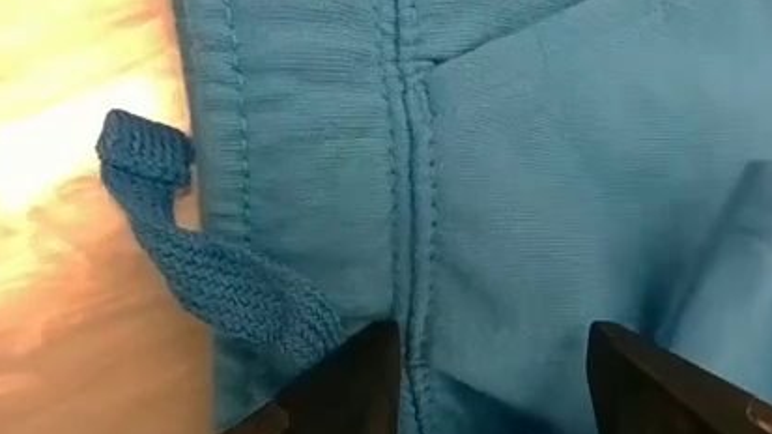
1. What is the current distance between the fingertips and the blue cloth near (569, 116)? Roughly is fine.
2 inches
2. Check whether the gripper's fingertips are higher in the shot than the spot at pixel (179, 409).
yes
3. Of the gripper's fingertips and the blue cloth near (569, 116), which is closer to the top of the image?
the blue cloth near (569, 116)
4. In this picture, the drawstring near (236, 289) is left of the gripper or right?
left
